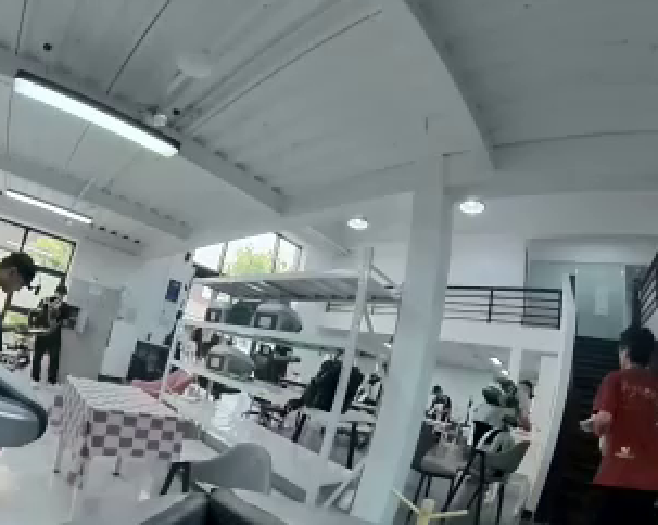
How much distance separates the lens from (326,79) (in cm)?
194.6

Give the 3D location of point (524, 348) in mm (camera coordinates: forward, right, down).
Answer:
(6451, 3992, 1532)

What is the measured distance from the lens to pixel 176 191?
11.232 ft

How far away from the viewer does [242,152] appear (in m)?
2.737

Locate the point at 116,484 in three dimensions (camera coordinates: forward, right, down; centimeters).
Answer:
(168.8, -147.5, 162.9)

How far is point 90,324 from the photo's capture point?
167.24 inches

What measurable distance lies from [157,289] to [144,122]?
13.090 ft

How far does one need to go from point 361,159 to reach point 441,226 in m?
0.815

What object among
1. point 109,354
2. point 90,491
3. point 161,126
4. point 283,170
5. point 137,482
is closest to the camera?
point 90,491

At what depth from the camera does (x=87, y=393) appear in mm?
1484

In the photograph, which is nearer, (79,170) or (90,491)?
(90,491)

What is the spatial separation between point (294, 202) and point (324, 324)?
411.2 cm

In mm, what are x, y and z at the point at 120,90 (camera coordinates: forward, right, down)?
(1956, -1368, -1317)

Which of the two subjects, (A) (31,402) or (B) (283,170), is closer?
(A) (31,402)

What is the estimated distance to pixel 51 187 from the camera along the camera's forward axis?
2892mm

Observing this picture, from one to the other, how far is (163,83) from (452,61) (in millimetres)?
1733

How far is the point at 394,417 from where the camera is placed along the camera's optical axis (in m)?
1.971

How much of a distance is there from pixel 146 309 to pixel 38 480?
13.441 feet

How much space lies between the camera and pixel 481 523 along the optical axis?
228.8 centimetres

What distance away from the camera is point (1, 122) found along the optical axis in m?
2.034

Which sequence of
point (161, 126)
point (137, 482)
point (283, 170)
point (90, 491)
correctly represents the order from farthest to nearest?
point (283, 170) → point (161, 126) → point (137, 482) → point (90, 491)

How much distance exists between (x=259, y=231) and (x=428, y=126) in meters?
2.127
